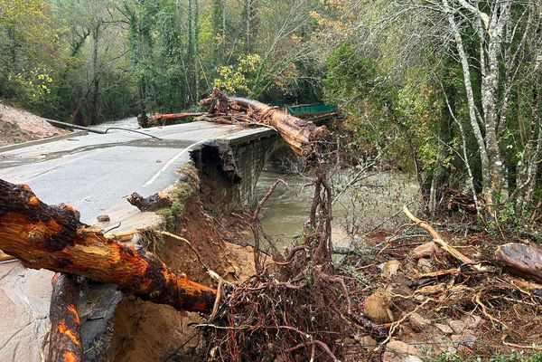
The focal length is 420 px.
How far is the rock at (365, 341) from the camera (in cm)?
592.2
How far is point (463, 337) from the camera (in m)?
5.770
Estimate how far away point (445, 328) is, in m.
6.088
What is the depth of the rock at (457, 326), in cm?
609.8
